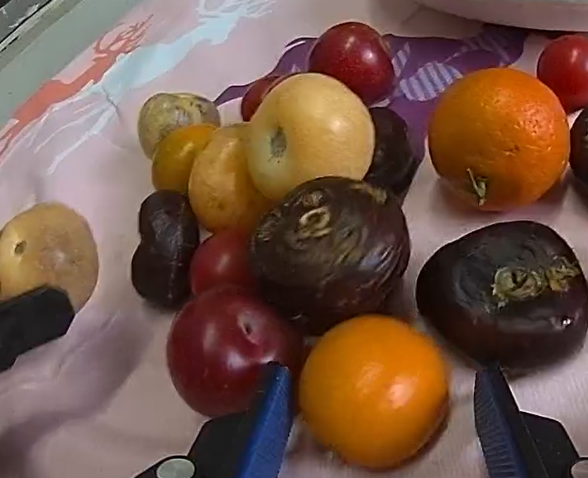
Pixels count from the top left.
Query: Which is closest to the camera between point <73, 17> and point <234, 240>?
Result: Looks like point <234, 240>.
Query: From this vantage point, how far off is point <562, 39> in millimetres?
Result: Point <562, 39> sits about 170 millimeters away.
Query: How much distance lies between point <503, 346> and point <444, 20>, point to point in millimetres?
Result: 206 millimeters
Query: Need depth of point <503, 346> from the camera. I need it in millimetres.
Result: Close to 115 millimeters.
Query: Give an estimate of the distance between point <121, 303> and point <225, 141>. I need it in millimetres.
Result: The distance is about 82 millimeters.
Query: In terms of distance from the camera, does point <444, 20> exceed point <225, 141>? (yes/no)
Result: Yes
